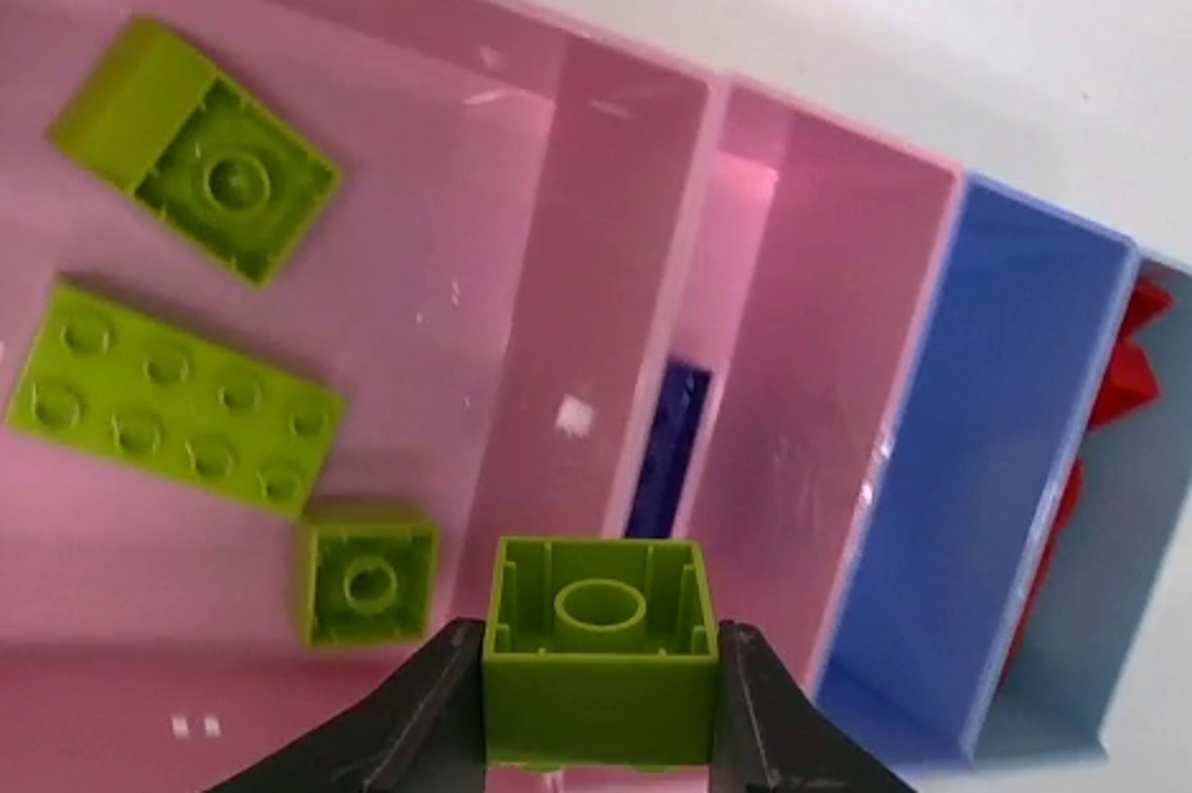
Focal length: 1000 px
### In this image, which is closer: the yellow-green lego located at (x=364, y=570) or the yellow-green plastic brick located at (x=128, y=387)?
the yellow-green plastic brick

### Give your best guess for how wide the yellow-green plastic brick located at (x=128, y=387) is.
roughly 3.0 centimetres

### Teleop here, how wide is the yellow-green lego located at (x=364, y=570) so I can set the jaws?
roughly 3.4 centimetres

